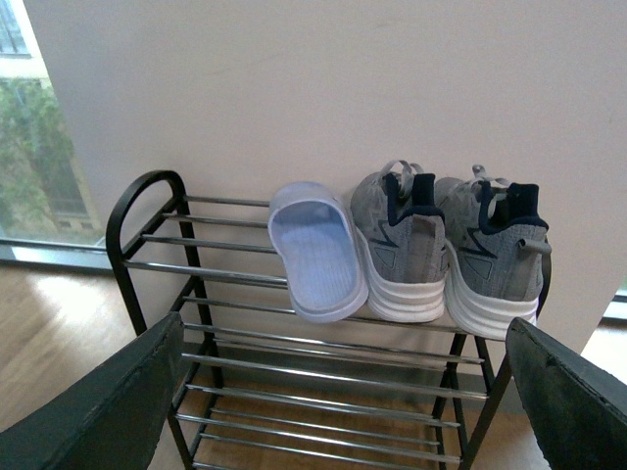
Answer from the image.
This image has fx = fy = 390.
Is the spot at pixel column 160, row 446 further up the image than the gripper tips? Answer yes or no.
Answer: No.
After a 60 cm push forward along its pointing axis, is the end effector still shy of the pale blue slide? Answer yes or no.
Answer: No
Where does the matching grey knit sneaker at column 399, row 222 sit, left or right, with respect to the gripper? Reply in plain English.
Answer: The answer is right.
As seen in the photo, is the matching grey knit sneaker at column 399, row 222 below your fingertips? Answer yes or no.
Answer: No.
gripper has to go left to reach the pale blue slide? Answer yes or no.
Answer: Yes
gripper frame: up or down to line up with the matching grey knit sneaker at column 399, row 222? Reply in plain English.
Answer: Go down.
